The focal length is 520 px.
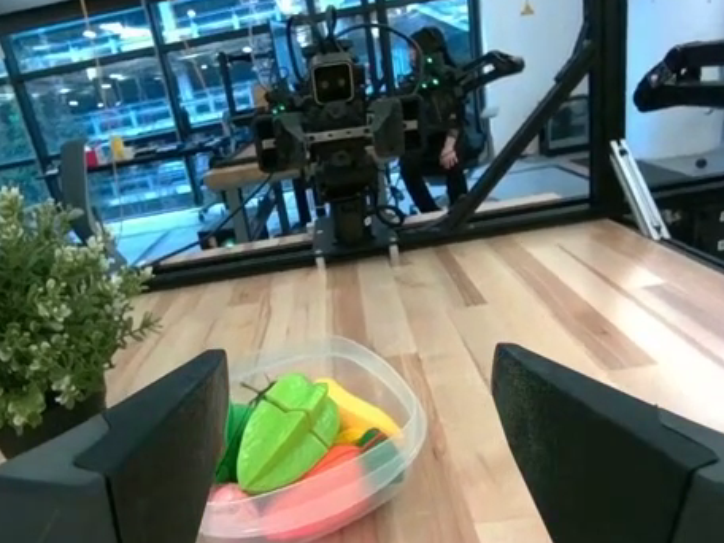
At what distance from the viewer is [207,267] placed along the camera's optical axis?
0.792 meters

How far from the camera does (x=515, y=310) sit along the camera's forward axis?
21.53 inches

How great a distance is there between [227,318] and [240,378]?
0.231m

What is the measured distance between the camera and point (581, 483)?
8.0cm

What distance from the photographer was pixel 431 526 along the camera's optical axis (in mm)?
306

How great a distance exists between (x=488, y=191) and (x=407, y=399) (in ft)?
1.554

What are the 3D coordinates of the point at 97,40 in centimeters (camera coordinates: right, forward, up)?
(-199.2, 369.6, 174.3)

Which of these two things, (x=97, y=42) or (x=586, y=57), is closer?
(x=586, y=57)

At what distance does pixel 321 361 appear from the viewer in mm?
423

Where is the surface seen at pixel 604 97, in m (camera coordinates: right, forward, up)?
(0.321, 0.725, 0.233)

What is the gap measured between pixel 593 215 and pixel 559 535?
29.95 inches

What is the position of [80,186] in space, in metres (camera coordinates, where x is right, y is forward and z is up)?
(-1.527, 2.644, 0.461)

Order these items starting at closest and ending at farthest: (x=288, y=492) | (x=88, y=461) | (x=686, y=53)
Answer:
(x=88, y=461)
(x=288, y=492)
(x=686, y=53)

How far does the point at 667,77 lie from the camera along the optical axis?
0.972 meters

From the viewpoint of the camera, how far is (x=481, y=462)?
34.9 centimetres

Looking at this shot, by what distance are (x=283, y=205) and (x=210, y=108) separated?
1482mm

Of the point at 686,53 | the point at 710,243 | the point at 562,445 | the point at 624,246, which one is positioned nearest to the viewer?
the point at 562,445

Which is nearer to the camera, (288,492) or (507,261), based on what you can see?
(288,492)

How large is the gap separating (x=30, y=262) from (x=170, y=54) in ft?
13.213

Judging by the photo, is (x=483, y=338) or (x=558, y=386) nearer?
(x=558, y=386)

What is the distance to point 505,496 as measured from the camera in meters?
0.322

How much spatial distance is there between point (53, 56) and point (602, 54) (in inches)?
165.98

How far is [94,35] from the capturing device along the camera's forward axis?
368.5cm
